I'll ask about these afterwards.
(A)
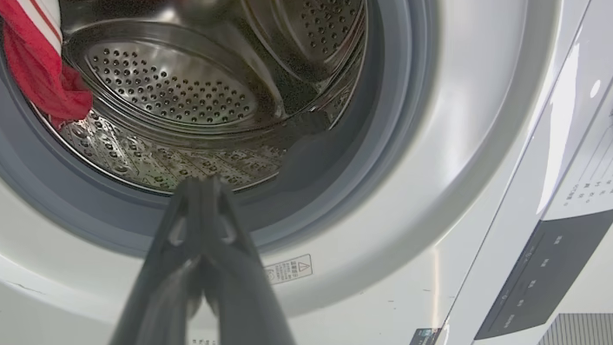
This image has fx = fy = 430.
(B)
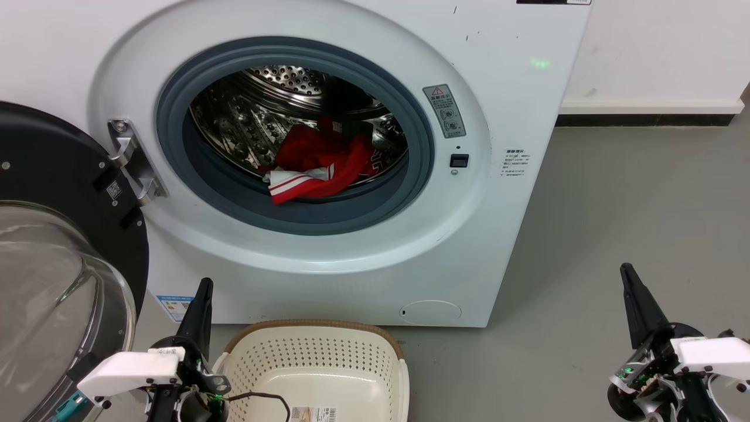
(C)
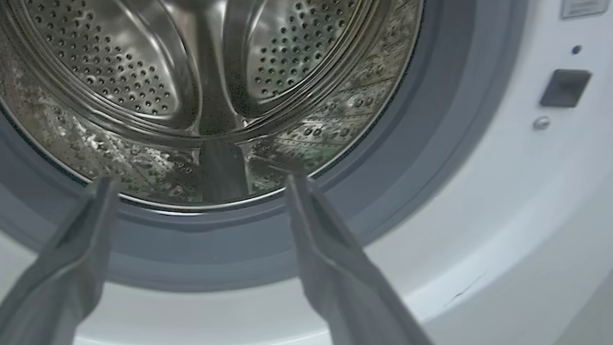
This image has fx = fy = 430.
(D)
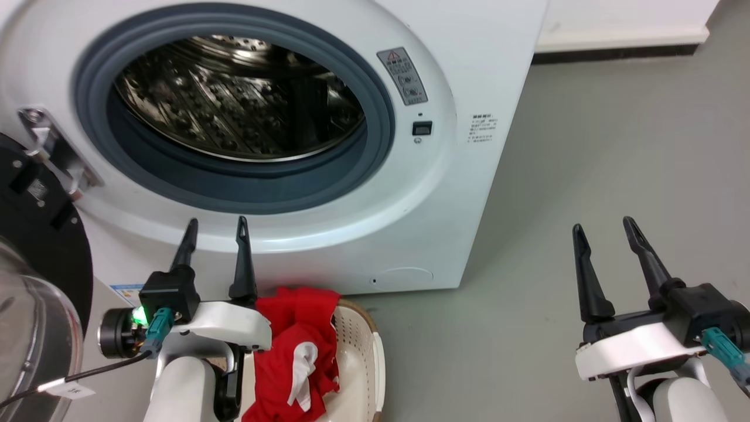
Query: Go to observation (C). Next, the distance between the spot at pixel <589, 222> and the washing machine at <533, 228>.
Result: 3.2 cm
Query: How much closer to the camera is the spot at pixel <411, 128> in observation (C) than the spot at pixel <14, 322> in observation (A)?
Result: 7.7 cm
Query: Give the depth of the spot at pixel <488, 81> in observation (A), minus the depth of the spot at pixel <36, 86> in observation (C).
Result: -20.0 cm
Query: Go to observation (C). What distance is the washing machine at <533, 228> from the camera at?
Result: 31.9 cm
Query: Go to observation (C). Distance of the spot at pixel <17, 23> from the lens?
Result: 51.1 cm
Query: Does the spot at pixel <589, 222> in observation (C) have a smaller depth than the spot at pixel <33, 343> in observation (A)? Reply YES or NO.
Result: YES
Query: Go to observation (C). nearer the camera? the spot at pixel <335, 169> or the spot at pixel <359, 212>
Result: the spot at pixel <359, 212>
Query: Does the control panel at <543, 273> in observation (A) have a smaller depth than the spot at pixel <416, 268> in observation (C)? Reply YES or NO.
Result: NO
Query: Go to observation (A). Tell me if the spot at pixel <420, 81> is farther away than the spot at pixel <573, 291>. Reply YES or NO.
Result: NO
